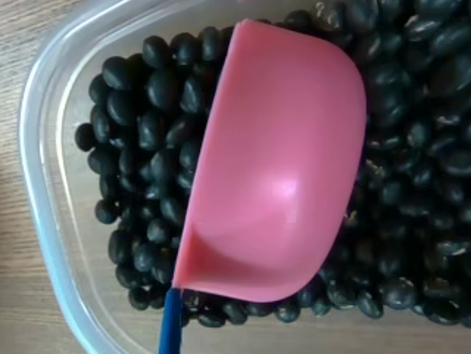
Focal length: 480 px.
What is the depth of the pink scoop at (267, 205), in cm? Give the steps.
Physical size ~ 6.8 cm
Endpoints: (245, 300), (308, 36)
Size in pixels = sqrt((308 - 245)**2 + (300 - 36)**2) = 271 px
Distance = focal length * physical size / size in pixels = 480 * 6.8 / 271 = 12.0 cm
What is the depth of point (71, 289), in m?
0.151
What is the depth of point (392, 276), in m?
0.143
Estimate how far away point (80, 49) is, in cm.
12.9
